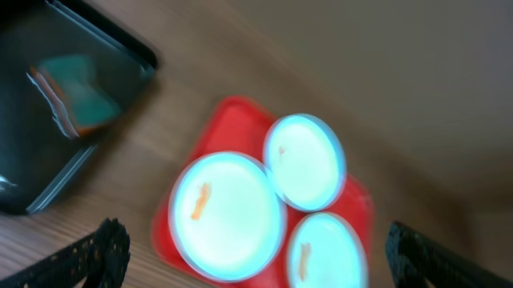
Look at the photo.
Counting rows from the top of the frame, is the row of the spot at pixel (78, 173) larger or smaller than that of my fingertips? smaller
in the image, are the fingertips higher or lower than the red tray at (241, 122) lower
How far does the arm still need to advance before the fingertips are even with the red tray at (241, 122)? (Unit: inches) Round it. 15 inches
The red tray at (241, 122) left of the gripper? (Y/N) Y
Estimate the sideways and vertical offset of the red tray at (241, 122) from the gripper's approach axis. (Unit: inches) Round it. 1 inch to the left; 4 inches down
